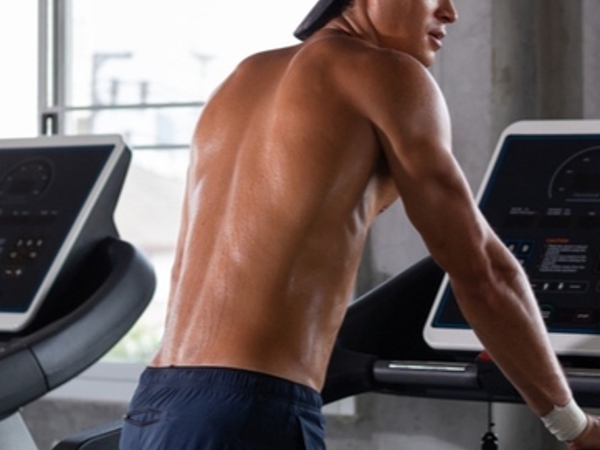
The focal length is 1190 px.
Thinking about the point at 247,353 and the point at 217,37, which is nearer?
the point at 247,353

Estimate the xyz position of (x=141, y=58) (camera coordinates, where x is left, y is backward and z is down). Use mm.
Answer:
(489, -3696, -513)

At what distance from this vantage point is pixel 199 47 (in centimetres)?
362

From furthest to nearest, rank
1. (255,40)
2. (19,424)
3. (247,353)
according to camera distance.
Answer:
1. (255,40)
2. (19,424)
3. (247,353)

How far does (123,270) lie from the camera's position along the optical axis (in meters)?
2.55

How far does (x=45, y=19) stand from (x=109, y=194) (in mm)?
1224

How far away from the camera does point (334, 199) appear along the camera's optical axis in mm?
1586

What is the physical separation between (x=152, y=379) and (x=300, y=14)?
2040 millimetres

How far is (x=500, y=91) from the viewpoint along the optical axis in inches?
114

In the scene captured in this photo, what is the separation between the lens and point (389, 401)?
3.02 m

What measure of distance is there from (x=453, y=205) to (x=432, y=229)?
42mm

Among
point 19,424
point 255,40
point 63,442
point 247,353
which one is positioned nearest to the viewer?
point 247,353

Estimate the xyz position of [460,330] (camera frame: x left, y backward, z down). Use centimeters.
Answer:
(-29, -212, 19)

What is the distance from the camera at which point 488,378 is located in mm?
2014

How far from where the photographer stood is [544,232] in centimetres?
217

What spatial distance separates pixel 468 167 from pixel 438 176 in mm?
1343

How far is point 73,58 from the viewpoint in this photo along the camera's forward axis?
12.4 ft

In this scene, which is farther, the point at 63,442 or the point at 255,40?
the point at 255,40

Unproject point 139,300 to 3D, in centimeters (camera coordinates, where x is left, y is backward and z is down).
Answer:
(34, -253, 16)

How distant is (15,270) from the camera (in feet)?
8.73

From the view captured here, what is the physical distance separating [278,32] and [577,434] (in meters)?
2.18

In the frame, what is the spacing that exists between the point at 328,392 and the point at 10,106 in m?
2.07

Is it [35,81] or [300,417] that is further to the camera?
[35,81]
